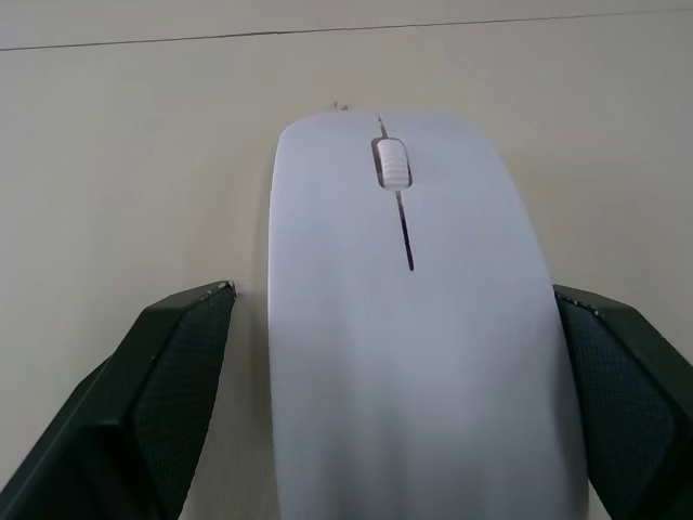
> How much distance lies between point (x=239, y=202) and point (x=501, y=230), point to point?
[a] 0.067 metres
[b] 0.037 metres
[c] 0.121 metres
a
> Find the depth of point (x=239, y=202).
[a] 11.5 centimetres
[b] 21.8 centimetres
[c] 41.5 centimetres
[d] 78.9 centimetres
a
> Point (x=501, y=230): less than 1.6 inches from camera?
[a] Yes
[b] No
b
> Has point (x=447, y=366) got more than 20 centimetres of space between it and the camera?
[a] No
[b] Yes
a
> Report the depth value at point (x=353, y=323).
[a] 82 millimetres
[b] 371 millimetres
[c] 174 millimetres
a
